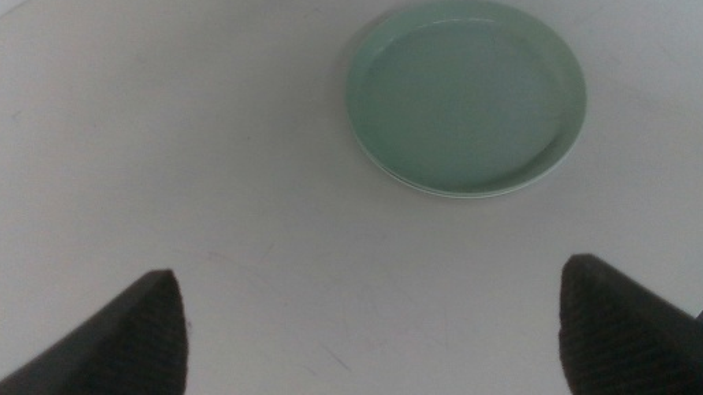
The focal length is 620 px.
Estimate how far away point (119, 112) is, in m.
0.540
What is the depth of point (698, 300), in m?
0.422
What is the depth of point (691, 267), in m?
0.435
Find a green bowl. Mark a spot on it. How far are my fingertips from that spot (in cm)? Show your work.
Where the fingertips would meet: at (377, 310), depth ≈ 11.9 cm
Green bowl: at (464, 93), depth ≈ 52.7 cm
Forward = object depth - fingertip depth = 52.7 - 11.9 = 40.8 cm
Right of the fingertips ≈ 8.8 cm
Down from the fingertips ≈ -7.9 cm
Total distance = √(forward² + right² + down²) = √(40.8² + 8.8² + (-7.9)²) = 42.5 cm
